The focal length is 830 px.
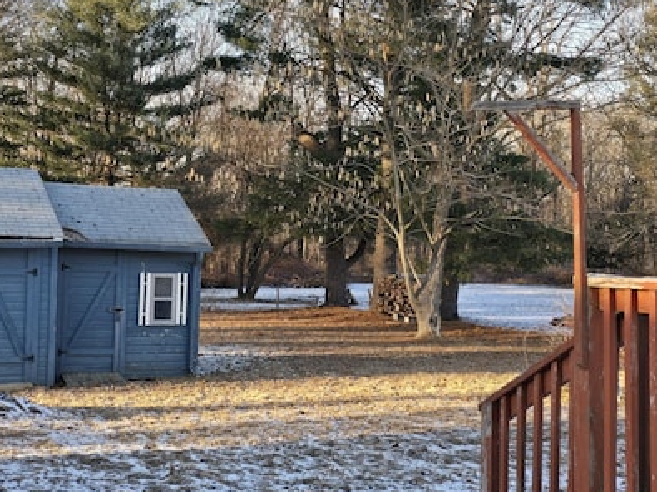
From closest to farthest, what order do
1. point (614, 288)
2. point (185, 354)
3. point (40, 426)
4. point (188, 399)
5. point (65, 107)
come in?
point (614, 288) → point (40, 426) → point (188, 399) → point (185, 354) → point (65, 107)

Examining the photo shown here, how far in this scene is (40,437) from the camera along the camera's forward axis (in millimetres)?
7888

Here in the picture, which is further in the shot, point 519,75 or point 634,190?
point 634,190

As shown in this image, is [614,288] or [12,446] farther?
[12,446]

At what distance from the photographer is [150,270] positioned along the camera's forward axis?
1213 centimetres

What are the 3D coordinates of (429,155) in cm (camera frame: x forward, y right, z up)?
(1558, 187, 169)

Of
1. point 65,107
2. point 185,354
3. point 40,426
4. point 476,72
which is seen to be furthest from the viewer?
point 65,107

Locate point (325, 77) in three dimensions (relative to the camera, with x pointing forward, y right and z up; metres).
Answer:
(17.86, -0.08, 3.66)

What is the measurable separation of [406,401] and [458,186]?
21.8 feet

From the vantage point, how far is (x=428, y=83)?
17.1m

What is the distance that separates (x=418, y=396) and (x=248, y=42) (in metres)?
11.9

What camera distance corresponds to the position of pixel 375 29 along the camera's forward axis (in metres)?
15.4

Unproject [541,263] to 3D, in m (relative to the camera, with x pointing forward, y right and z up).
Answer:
(19.32, 4.81, -0.39)

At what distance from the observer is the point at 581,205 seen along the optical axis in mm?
3709

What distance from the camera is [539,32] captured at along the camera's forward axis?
1562 centimetres

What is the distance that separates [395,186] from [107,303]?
22.3ft

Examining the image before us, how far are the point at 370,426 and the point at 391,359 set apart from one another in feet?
18.9

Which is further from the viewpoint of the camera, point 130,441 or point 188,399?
point 188,399

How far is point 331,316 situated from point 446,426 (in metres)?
13.4

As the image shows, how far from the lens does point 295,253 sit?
135ft

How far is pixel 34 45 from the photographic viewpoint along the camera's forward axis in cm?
2560

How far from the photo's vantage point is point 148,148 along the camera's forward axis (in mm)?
24793

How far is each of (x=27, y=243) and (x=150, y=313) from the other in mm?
2173
